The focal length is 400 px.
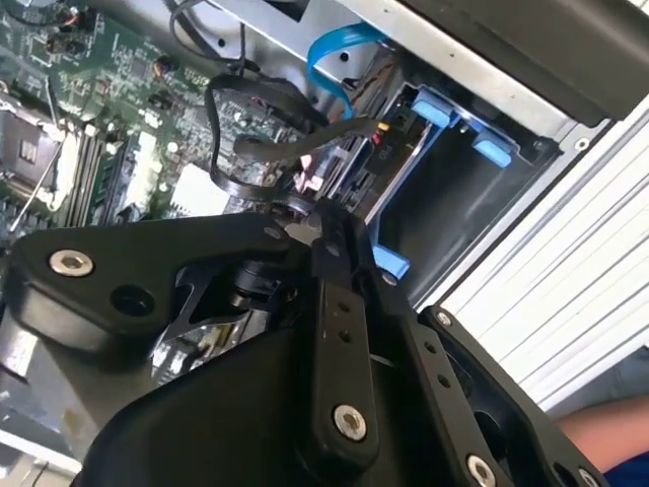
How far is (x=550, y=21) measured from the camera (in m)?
0.137

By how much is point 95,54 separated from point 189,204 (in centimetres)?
13.7

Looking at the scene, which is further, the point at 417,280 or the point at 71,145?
the point at 71,145

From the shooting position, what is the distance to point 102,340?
0.215ft

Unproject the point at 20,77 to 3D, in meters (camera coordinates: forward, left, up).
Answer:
(0.329, 0.251, 0.136)

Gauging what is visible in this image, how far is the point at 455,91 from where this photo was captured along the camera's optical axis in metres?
0.167

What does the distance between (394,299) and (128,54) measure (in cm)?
30.7

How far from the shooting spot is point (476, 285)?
384 mm

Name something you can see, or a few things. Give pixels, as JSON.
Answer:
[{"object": "light blue cable", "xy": [338, 39]}, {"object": "black disk wire", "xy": [231, 187]}]

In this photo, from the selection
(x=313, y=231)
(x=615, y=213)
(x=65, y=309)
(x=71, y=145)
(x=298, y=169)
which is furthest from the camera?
(x=71, y=145)

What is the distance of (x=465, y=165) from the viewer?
0.810 feet

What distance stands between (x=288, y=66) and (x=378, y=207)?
163 millimetres

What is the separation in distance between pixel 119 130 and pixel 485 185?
0.972 feet

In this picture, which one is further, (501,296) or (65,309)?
(501,296)

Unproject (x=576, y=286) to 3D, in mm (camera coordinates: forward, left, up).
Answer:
(365, -233, -41)

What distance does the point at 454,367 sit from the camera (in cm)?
10.7

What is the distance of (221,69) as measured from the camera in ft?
1.021

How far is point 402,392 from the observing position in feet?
0.283
